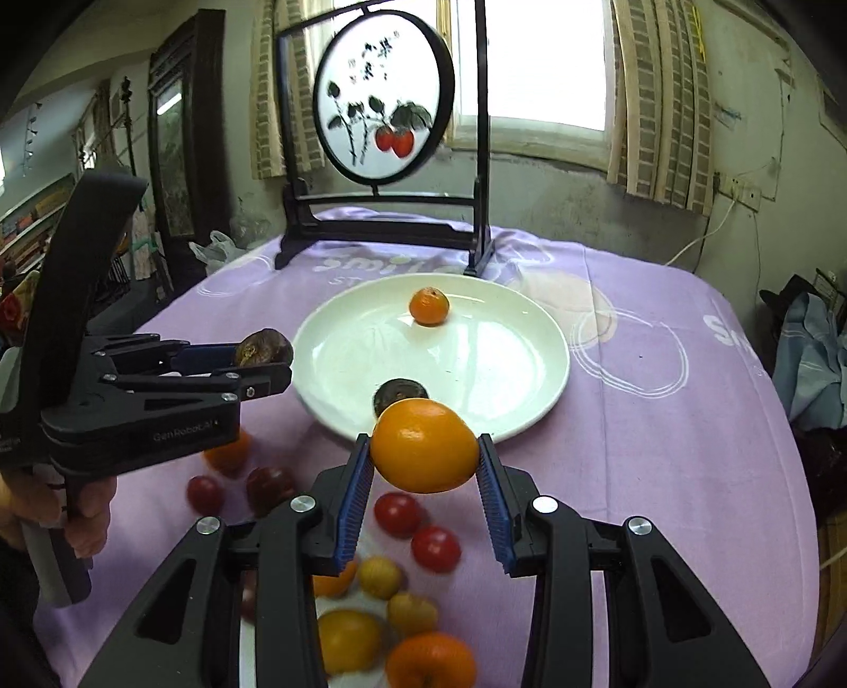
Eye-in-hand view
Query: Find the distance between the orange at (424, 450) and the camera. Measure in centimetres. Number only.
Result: 10.1
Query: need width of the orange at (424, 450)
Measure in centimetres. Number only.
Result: 3.7
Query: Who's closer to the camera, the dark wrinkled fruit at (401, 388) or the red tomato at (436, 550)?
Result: red tomato
